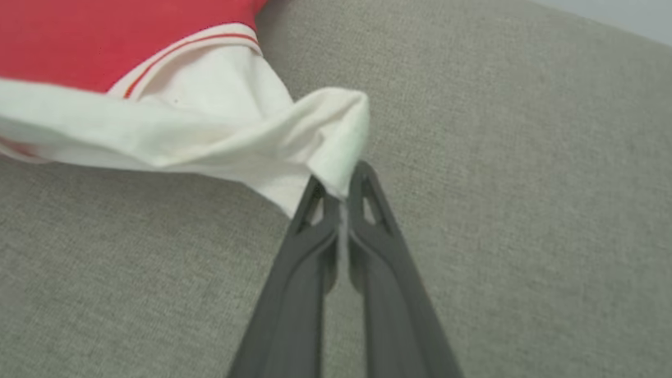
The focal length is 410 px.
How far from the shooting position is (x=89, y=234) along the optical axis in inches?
6.81

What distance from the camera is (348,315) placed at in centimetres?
17.1

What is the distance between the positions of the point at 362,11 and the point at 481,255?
0.178 meters

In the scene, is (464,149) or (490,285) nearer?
(490,285)

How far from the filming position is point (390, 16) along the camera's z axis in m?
0.268

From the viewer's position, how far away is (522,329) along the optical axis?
179 millimetres

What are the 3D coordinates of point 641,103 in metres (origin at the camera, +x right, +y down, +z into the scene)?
(0.208, -0.058, 0.264)

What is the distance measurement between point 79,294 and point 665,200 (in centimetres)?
29.8

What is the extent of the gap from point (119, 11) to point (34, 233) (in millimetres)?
138

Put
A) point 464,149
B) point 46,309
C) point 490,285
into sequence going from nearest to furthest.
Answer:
point 46,309 < point 490,285 < point 464,149

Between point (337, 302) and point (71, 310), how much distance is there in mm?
105

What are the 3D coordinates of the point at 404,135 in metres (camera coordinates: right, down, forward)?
(0.037, -0.030, 0.217)

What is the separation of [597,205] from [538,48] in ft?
0.412

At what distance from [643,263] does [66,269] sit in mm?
268

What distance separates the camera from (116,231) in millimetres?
175

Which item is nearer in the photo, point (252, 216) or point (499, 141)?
point (252, 216)

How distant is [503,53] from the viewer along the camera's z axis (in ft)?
0.872

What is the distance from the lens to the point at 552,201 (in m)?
0.211

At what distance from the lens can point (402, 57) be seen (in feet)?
0.809

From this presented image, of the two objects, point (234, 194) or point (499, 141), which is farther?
point (499, 141)

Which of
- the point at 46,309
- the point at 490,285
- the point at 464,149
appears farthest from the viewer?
the point at 464,149

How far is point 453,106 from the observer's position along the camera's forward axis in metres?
0.232

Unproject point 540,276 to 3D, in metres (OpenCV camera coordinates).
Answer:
(0.096, 0.041, 0.191)
